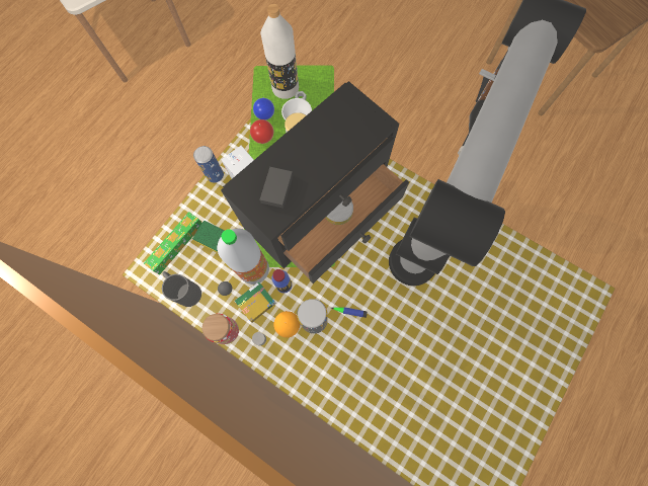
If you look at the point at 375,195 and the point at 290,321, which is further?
the point at 375,195

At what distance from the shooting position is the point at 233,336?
1.085 meters

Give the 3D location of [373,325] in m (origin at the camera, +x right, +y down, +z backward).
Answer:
(0.134, 0.225, -1.134)

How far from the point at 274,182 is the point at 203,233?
0.349 m

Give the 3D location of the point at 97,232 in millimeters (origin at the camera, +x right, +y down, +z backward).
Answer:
(-1046, -49, -1922)

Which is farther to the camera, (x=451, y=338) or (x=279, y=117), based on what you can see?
(x=279, y=117)

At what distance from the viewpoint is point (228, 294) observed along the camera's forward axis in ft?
3.743

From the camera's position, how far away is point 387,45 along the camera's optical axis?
220.5 cm

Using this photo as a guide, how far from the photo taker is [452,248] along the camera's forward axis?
640 mm

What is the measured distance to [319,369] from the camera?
3.619ft

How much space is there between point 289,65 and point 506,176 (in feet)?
4.114

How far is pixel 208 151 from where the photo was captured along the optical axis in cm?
114.4

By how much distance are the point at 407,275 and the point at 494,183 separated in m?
0.510

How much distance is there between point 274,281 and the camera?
106.4cm

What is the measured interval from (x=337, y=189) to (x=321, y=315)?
0.990 ft

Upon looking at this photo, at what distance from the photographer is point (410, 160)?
6.587 feet

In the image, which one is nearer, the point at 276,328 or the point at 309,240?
the point at 276,328
